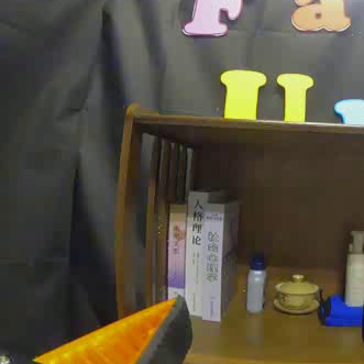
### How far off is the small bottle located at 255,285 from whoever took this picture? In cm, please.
about 63 cm

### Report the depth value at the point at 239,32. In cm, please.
about 121 cm

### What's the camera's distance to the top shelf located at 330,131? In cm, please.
about 39 cm

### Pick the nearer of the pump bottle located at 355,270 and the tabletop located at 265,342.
the tabletop

